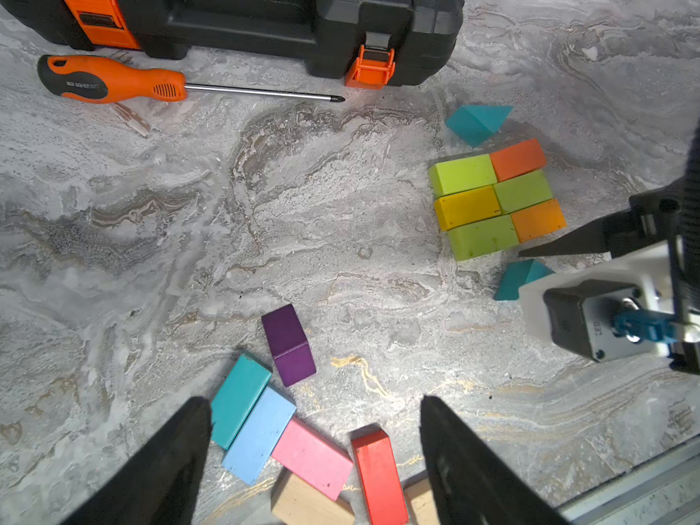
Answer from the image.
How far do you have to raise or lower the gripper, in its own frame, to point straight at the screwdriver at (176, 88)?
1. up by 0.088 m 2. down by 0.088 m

1

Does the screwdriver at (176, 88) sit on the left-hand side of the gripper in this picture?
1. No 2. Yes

2

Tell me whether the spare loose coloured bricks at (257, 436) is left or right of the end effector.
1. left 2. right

1

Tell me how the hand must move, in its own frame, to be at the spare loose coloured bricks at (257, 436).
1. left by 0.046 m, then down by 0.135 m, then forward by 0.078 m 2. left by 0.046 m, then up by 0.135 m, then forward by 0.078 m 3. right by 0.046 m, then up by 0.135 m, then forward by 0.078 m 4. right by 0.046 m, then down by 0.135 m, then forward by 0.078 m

1

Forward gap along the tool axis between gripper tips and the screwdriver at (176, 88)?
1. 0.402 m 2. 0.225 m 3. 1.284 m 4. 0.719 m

2

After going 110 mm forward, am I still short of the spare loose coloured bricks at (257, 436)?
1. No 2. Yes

1

